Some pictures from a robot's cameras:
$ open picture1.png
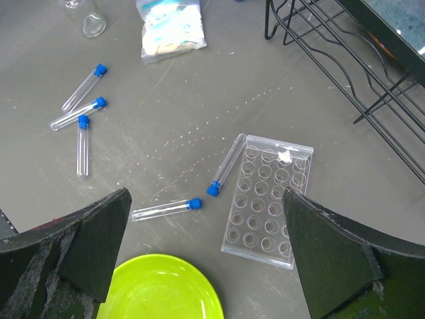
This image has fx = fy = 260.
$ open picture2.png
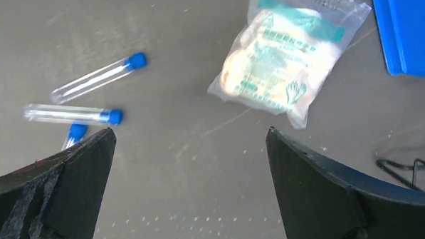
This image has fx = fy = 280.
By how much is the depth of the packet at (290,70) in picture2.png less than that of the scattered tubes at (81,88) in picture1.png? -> 14.8 cm.
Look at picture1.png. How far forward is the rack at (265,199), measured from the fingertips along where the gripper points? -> About 8.5 cm.
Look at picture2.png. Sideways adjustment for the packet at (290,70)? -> 8.1 cm right.
